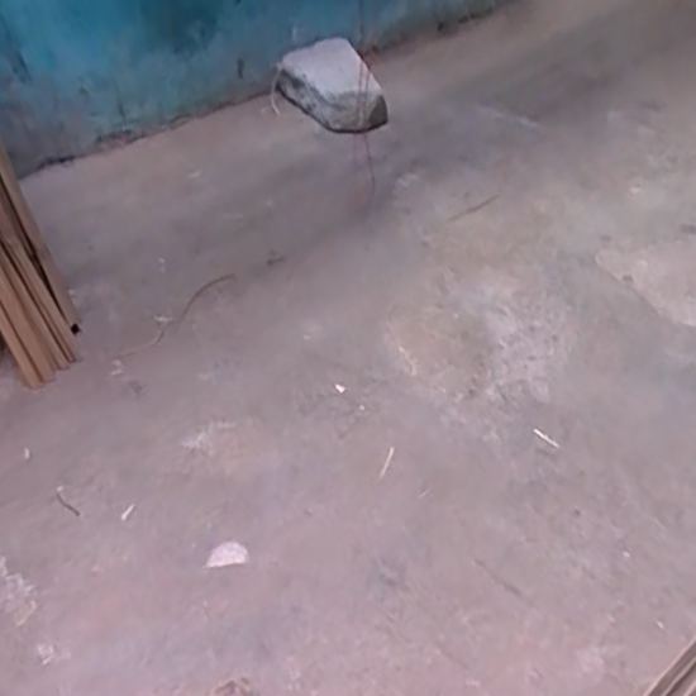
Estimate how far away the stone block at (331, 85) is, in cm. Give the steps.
Opposite edges: (276, 85), (380, 85)
Actual size: about 18.4 cm
Apparent size = 380 - 276 = 104 px
Focal length: about 740 px
Depth = focal length * actual size / apparent size = 740 * 18.4 / 104 = 130.9 cm
